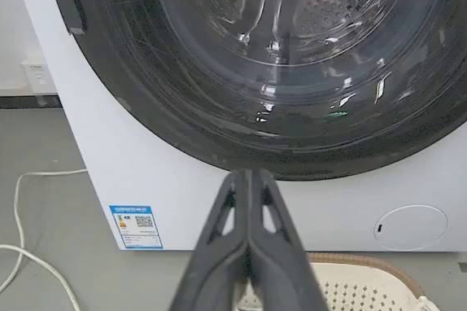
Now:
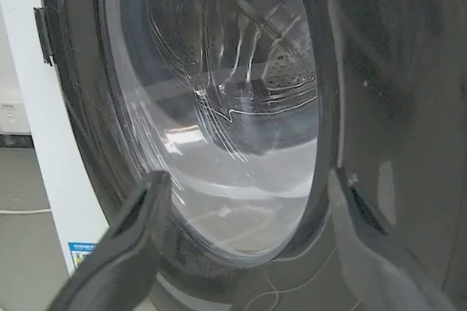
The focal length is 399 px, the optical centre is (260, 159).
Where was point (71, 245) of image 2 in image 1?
[112, 207]
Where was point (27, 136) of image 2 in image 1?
[55, 96]
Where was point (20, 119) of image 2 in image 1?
[47, 79]
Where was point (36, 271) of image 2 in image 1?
[81, 230]
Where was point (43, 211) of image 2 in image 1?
[80, 171]
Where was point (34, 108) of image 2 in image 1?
[59, 69]
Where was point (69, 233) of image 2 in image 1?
[109, 197]
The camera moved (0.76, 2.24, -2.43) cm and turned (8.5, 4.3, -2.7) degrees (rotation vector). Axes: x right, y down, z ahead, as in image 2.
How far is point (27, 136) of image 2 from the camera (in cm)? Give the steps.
Match in image 1: (55, 96)
Lens distortion: small
Corrected for the turn = (55, 96) rotated by (-8.5, -4.3, 2.7) degrees = (21, 144)
Parallax in y = 144 - 136 = 8 px, too small to triangulate
Estimated depth ≈ 115.5 cm
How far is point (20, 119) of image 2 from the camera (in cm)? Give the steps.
Match in image 1: (47, 79)
Lens distortion: small
Corrected for the turn = (47, 79) rotated by (-8.5, -4.3, 2.7) degrees = (15, 126)
Parallax in y = 126 - 119 = 7 px, too small to triangulate
Estimated depth ≈ 111.9 cm
